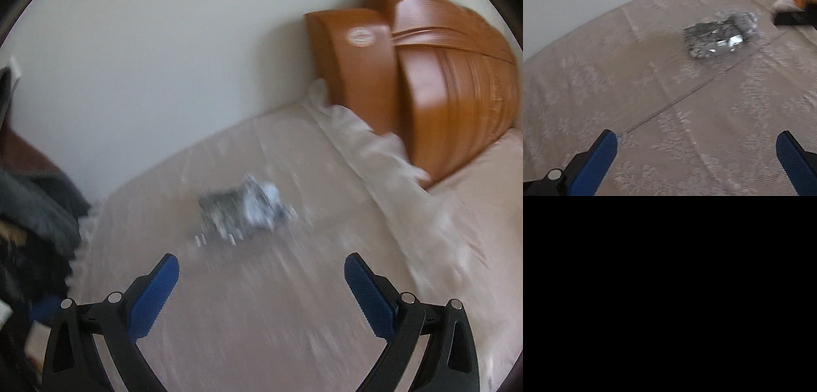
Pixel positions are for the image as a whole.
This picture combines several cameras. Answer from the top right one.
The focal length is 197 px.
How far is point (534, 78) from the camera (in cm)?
29.9
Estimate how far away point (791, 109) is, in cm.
25.9
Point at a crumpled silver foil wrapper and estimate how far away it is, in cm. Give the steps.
Pixel: (721, 38)
Edges: (685, 46), (756, 24)
Span in pixels = √((756 − 685)² + (46 − 24)²) = 74 px
True span ≈ 11.5 cm
Distance from the camera = focal length × true span / span in pixels = 197 × 11.5 / 74 = 30.6 cm
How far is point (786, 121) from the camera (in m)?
0.249
